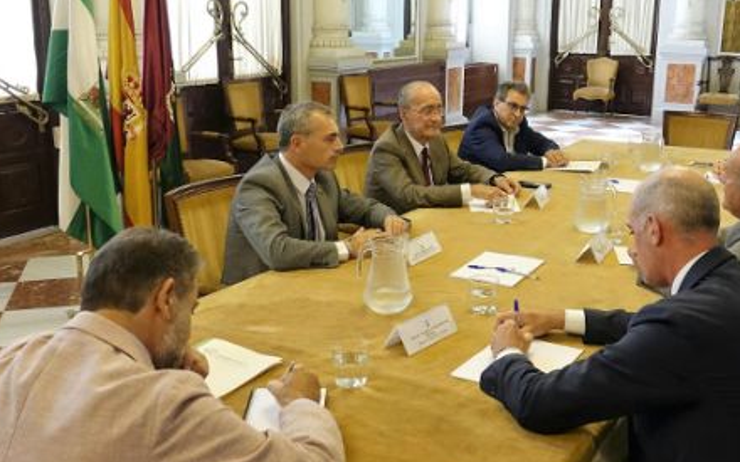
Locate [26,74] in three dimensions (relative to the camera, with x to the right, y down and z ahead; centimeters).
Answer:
(-216, -99, 533)

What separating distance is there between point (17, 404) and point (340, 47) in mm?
6571

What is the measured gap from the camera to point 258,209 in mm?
2588

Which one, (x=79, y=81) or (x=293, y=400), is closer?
(x=293, y=400)

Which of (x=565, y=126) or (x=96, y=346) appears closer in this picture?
(x=96, y=346)

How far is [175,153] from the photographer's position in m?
4.52

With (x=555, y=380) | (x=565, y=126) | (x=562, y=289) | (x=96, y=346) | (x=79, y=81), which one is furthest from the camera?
(x=565, y=126)

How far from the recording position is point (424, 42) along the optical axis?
9304 mm

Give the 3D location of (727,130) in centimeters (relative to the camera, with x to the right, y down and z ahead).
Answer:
(228, -64, 515)

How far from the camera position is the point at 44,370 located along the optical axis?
47.7 inches

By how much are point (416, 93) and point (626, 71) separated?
27.7 ft

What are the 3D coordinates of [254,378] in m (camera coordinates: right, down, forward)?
(-0.23, 0.30, 1.71)

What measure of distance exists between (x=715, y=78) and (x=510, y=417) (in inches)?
399

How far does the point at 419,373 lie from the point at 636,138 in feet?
10.1

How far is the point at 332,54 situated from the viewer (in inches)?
292

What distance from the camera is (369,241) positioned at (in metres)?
2.30

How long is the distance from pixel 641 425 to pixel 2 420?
1.05 metres

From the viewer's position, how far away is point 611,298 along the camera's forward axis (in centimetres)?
217

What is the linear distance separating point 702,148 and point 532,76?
682cm

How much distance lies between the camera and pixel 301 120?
8.91 ft

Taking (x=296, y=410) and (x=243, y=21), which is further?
(x=243, y=21)

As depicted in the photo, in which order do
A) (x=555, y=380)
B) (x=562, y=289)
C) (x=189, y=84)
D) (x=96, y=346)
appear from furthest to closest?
(x=189, y=84)
(x=562, y=289)
(x=555, y=380)
(x=96, y=346)

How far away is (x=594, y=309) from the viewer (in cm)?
193
